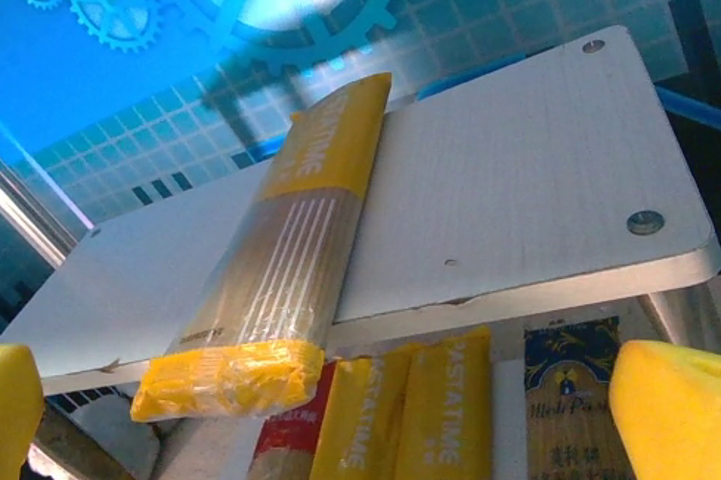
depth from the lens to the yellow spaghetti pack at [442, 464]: 45.7 centimetres
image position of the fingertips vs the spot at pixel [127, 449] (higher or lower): higher
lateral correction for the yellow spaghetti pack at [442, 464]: right
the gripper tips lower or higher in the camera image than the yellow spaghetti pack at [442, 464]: higher
